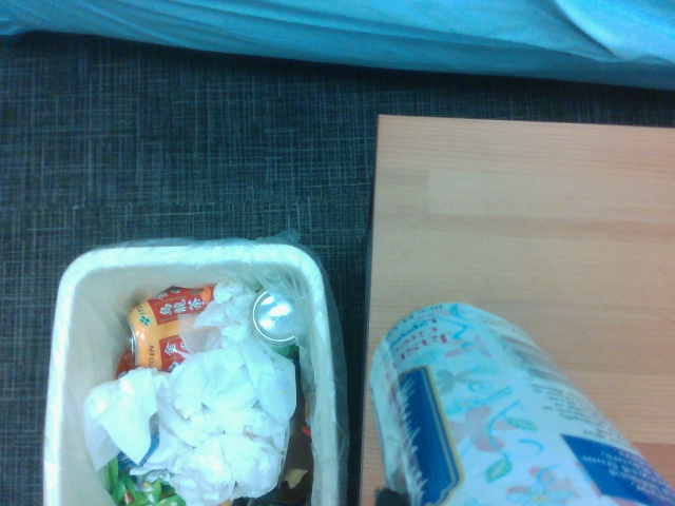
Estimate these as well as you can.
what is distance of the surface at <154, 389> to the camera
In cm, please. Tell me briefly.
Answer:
Approximately 65.8 cm.
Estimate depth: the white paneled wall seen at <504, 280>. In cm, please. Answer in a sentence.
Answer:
This image doesn't seem to have a white paneled wall in it.
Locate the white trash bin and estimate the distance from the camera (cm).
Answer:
<65, 338>, 61.9 cm
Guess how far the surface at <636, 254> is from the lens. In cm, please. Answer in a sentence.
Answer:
I'd estimate 43.5 cm.
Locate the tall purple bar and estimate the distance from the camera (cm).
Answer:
No tall purple bar in view, so I can't say.
